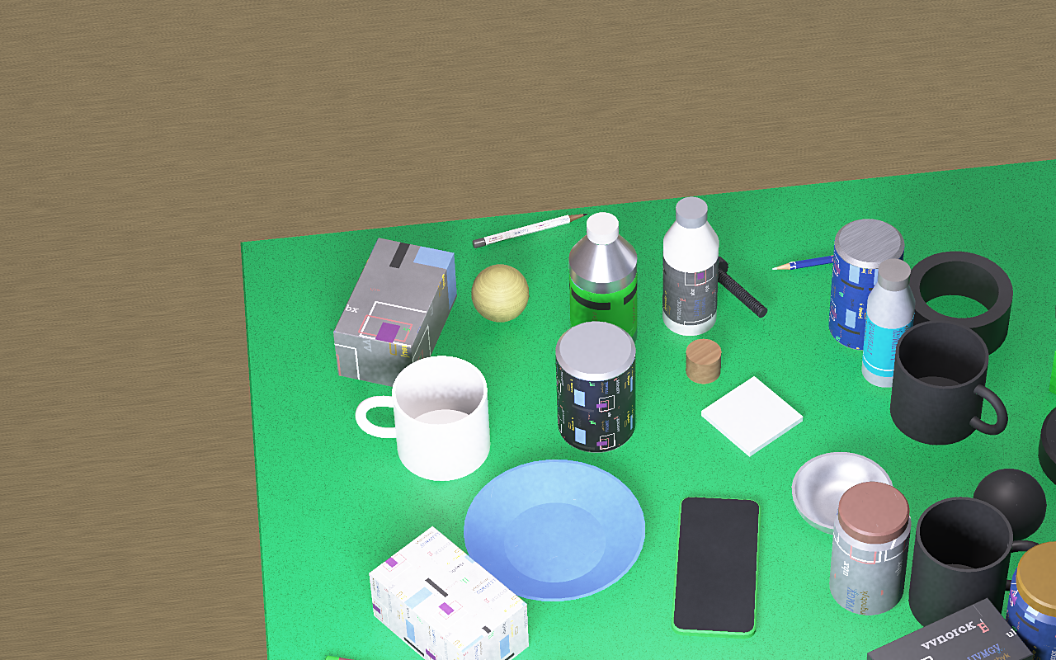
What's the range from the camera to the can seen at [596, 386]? Approx. 2.58 metres
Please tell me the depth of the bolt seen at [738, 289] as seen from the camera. Approx. 2.77 metres
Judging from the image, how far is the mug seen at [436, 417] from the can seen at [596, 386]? Approx. 0.19 metres
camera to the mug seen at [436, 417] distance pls Approx. 2.69 metres
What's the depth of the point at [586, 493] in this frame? Approx. 2.61 metres
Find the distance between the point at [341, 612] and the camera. Approx. 2.54 metres
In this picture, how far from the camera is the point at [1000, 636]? Approx. 2.40 metres
